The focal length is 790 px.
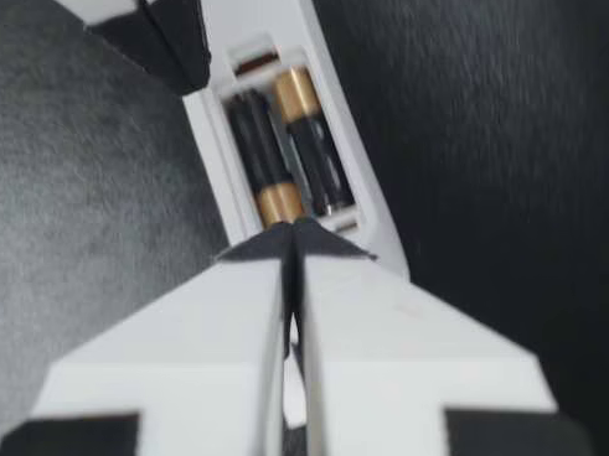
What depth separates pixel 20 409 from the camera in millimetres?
274

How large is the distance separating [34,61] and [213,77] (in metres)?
0.087

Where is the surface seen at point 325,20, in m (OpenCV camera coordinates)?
(0.007, -0.074, 0.283)

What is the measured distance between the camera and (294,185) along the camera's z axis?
0.249m

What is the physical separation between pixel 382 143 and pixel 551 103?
0.184 feet

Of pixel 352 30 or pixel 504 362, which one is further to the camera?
pixel 352 30

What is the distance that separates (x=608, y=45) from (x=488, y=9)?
0.041 m

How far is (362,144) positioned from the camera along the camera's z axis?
0.272 meters

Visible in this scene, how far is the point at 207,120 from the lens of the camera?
279 mm

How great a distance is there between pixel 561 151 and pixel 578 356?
0.066 m

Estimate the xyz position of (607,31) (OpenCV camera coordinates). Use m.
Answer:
(0.099, -0.065, 0.265)

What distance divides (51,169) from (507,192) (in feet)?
0.536

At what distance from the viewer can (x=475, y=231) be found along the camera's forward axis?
0.259 metres

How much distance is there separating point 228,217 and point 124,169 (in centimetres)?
4.6

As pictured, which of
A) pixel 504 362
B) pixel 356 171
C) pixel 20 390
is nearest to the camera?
pixel 504 362

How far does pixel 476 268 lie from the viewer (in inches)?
10.10

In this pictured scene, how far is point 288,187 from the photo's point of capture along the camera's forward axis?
24.6 centimetres

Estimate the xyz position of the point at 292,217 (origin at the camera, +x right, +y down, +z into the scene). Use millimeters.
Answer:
(-4, -3, 241)

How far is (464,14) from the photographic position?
274 mm

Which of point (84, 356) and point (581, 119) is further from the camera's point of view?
point (581, 119)

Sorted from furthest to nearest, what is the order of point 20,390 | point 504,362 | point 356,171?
1. point 20,390
2. point 356,171
3. point 504,362

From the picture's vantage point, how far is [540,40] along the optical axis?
268mm
